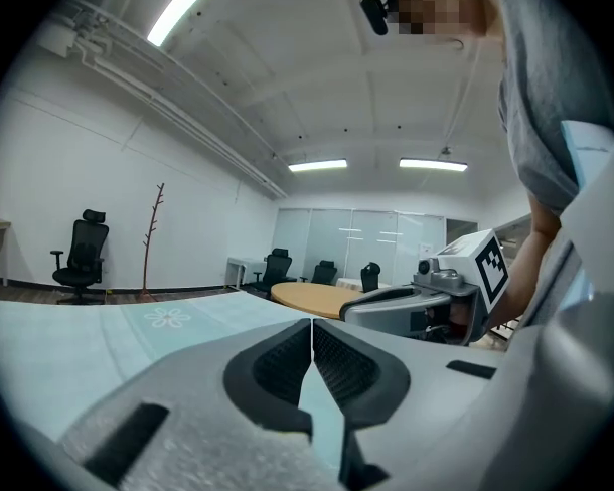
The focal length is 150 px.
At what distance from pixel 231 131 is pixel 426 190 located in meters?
4.586

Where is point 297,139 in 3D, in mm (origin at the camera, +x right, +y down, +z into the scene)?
(-232, -2505, 3157)

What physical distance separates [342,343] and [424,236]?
3870 millimetres

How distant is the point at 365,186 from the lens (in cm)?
365.7

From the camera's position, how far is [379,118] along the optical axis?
7.107ft

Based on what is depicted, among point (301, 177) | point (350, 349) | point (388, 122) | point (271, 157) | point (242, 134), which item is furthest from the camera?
point (301, 177)

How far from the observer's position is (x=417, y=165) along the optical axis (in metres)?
2.040

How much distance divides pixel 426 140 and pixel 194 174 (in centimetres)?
464.0

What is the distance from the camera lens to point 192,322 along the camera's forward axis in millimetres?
412

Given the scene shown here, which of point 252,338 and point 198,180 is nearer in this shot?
point 252,338

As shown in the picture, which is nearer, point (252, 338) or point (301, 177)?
point (252, 338)

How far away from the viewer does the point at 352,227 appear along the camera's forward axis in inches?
141.28

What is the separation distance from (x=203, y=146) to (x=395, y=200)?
4.437 meters

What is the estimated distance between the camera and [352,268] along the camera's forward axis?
11.132ft

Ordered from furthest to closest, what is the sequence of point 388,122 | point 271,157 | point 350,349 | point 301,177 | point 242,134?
point 301,177 > point 271,157 > point 242,134 > point 388,122 > point 350,349

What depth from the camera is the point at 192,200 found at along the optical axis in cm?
246.7

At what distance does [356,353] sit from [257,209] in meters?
4.327

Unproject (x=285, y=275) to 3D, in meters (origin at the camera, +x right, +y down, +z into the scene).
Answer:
(-0.422, 0.579, 2.910)

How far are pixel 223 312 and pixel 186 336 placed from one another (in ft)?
0.753

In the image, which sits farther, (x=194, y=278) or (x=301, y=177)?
(x=301, y=177)

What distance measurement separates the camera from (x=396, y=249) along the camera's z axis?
10.227 ft

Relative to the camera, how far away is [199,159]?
2.437m

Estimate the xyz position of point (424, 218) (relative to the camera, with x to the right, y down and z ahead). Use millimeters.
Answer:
(2709, -620, 2973)
